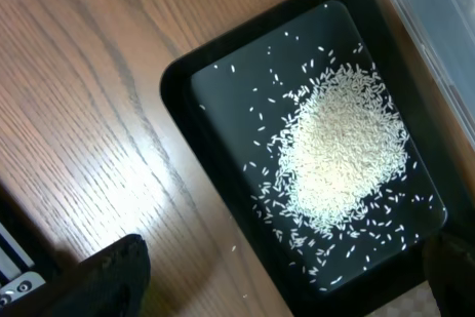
fingertips to the black tray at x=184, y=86 (meters) ... 0.230
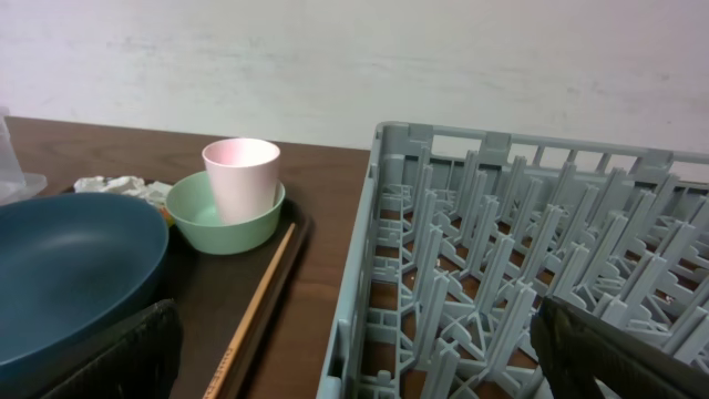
fingertips to the pale mint-green bowl at x=226, y=237 (meters) ... 0.269
